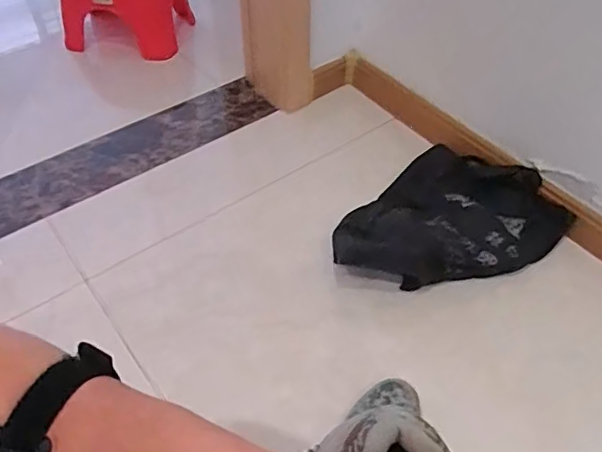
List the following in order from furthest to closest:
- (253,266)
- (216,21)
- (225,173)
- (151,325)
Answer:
(216,21), (225,173), (253,266), (151,325)

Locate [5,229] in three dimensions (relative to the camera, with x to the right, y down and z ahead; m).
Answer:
(-0.569, 0.007, 1.082)

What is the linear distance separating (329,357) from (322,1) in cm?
83.1

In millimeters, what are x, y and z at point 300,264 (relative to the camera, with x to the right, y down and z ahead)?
(-1, 69, 1013)

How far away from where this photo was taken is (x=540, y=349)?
87.3 cm

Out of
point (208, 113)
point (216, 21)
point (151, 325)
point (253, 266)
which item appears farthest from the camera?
point (216, 21)

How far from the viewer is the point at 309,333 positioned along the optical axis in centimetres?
91.5

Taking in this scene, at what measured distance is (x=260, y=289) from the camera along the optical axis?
0.98 metres

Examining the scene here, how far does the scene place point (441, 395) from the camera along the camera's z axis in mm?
808

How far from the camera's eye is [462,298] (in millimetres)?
957

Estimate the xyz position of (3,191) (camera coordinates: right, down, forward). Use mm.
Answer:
(-608, -70, 1146)

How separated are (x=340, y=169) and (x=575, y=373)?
58.9 cm

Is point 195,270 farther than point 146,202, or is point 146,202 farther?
point 146,202

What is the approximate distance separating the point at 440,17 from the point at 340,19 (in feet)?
0.81

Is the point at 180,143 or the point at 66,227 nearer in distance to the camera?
the point at 66,227

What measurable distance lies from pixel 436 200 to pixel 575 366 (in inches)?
14.64

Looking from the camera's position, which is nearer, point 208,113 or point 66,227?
point 66,227

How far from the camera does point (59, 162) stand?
1221 mm

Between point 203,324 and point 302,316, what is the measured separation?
0.17 meters

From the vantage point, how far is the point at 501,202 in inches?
40.78

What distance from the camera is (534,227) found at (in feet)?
3.31

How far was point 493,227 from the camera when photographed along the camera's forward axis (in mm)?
1012

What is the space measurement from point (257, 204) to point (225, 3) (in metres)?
0.72
